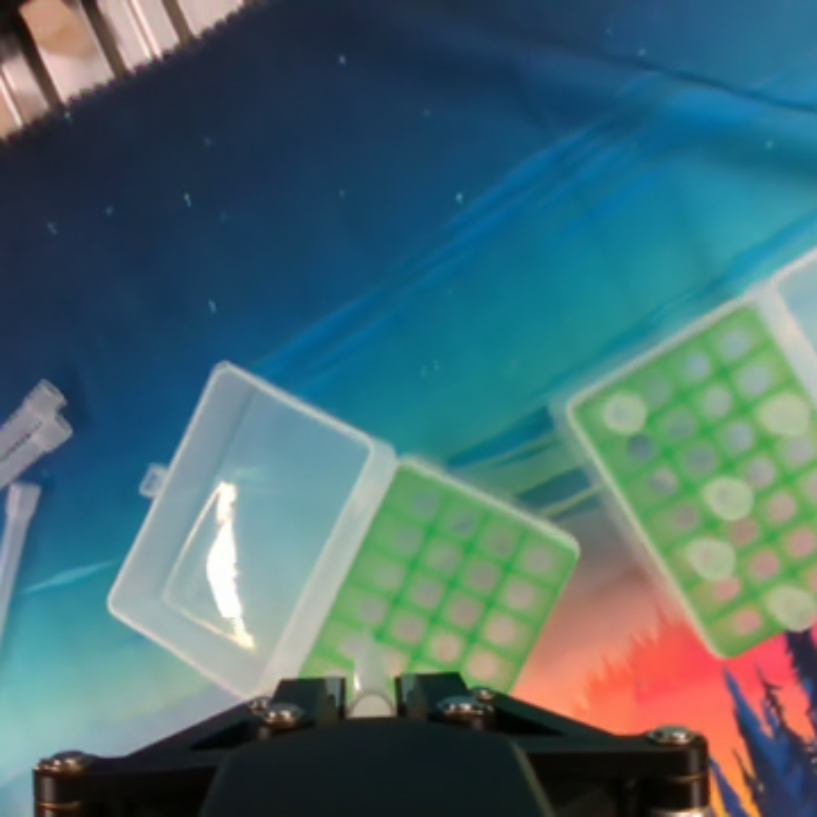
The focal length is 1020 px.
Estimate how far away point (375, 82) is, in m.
0.552
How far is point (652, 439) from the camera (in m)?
0.423
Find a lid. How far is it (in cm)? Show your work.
Pixel: (273, 484)
Opposite edges: (187, 659), (313, 407)
Span in the image = √((313 − 187)² + (659 − 407)²) = 282 px
Real span ≈ 15.8 cm
Depth = focal length × real span ÷ span in the image = 1020 × 15.8 ÷ 282 = 57.1 cm
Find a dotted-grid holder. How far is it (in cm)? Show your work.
Pixel: (459, 570)
Opposite edges: (354, 565), (530, 648)
Span in the image = √((530 − 354)² + (648 − 565)²) = 195 px
Real span ≈ 8.2 cm
Depth = focal length × real span ÷ span in the image = 1020 × 8.2 ÷ 195 = 42.9 cm
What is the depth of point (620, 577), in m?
0.560
